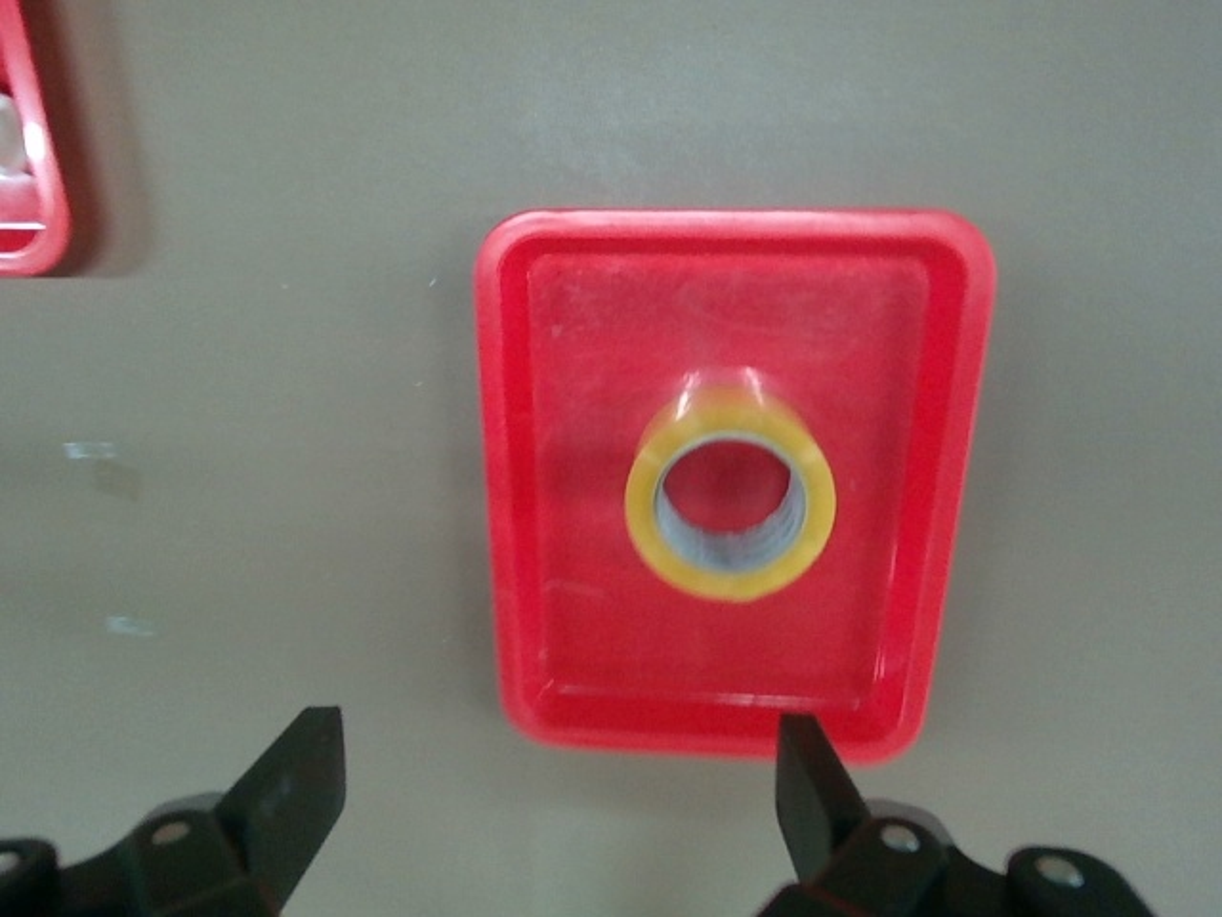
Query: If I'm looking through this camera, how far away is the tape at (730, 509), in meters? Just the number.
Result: 0.448
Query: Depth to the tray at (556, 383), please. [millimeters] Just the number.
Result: 431
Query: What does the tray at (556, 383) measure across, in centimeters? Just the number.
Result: 26.4
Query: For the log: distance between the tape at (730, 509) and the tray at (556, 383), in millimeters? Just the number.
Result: 129
